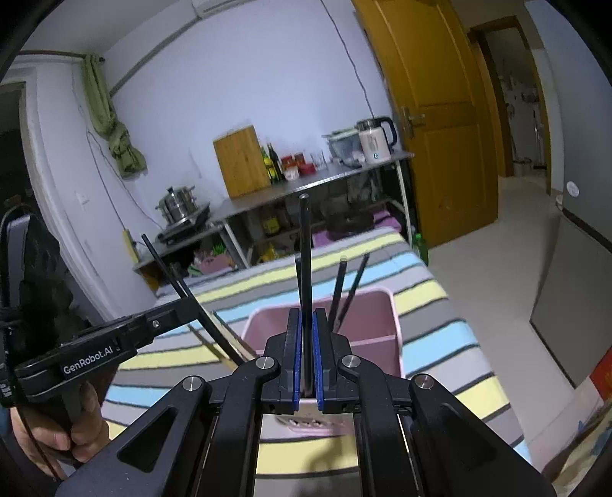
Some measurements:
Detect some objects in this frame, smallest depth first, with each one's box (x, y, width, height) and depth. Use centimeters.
1. pink plastic basket: [242, 287, 162, 149], 23.1 cm
2. electric kettle: [356, 117, 41, 47], 108.8 cm
3. stainless steel pot: [156, 186, 42, 39], 129.1 cm
4. black frying pan: [326, 212, 48, 29], 140.5 cm
5. wooden cutting board: [213, 126, 57, 72], 144.3 cm

